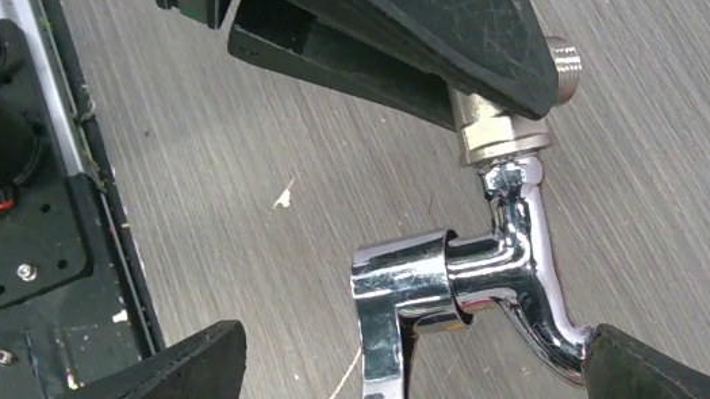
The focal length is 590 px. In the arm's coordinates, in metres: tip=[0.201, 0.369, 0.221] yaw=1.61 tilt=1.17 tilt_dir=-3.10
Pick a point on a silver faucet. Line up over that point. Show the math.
Silver faucet: at (430, 277)
Spot straight below the gripper: (410, 340)
Error right in the picture ≈ 0.005 m
Error up in the picture ≈ 0.016 m
Picture right, in the arm's axes = (cos(yaw), sin(yaw)) = (cos(1.61), sin(1.61)) = (-0.039, 0.999)
Picture up, in the arm's axes = (-sin(yaw), cos(yaw)) = (-0.999, -0.039)
Move = error right × picture right + error up × picture up = 0.005 × (-0.039, 0.999) + 0.016 × (-0.999, -0.039) = (-0.016, 0.004) m
Goal = tip + move = (0.201, 0.369) + (-0.016, 0.004) = (0.185, 0.373) m
Distance to move = √((-0.016)² + 0.004²) = 0.016 m
Lined up before the move (within 0.02 m)? 0.016 < 0.02, so yes
